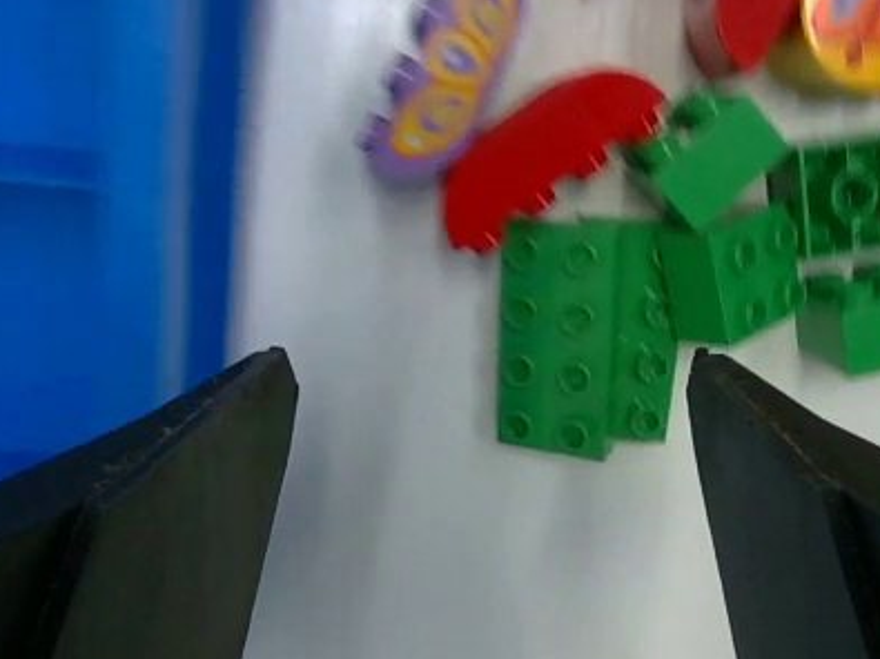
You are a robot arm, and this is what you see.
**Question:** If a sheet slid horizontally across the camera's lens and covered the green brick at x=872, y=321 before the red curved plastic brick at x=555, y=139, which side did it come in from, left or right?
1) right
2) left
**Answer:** 1

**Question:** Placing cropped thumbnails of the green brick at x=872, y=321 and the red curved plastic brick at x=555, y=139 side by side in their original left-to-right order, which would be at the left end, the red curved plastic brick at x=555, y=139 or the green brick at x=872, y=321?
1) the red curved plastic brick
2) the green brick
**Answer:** 1

